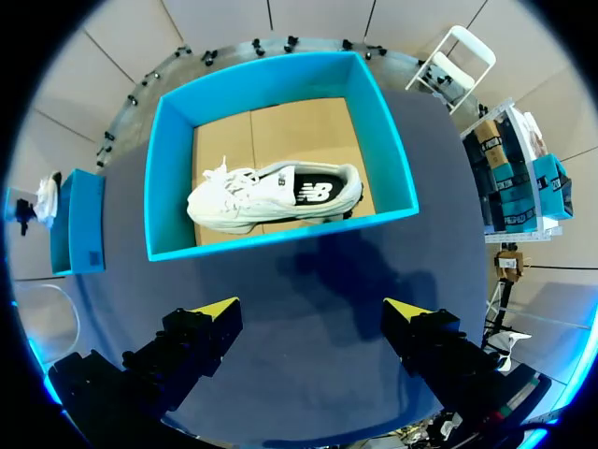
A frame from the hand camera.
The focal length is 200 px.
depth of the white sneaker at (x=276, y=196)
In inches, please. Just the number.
9.6
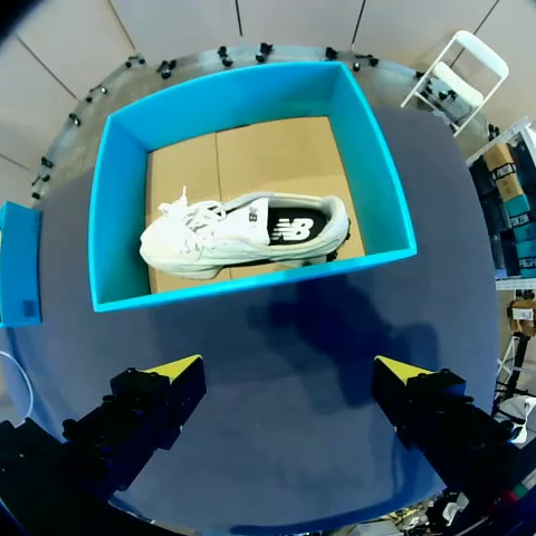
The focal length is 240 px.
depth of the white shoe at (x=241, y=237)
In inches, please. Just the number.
9.6
